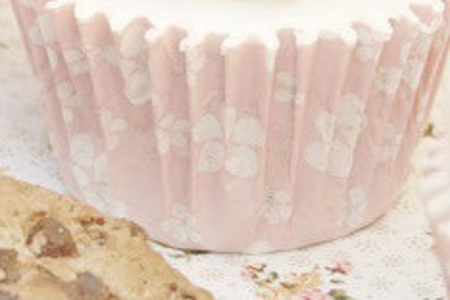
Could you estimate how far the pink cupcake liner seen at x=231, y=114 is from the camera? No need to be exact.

39 cm

